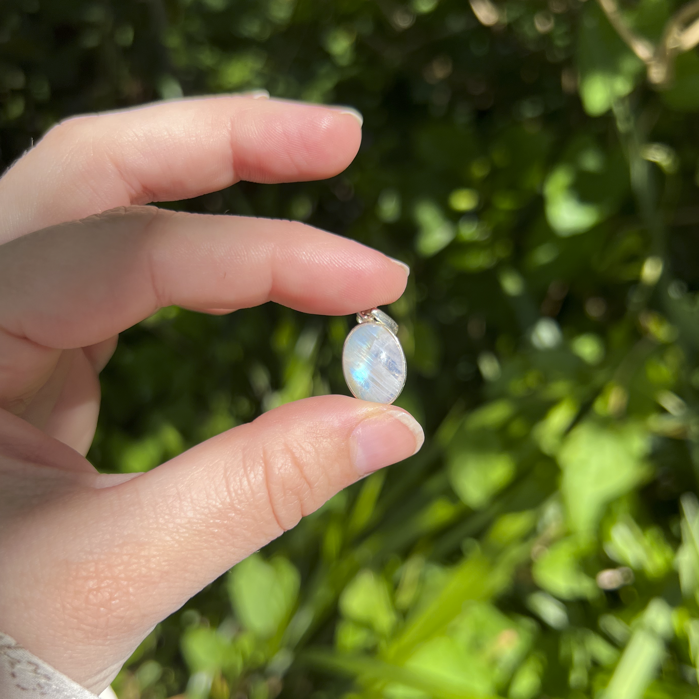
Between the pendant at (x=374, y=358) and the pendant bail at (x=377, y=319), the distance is 0.011m.
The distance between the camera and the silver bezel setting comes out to 0.162m.
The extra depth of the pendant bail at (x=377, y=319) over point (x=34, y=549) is 0.037m.
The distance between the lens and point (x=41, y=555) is 0.125m.
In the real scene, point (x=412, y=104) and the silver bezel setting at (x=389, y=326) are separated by 0.075m, point to point.
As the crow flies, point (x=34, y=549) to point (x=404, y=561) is 0.093m.
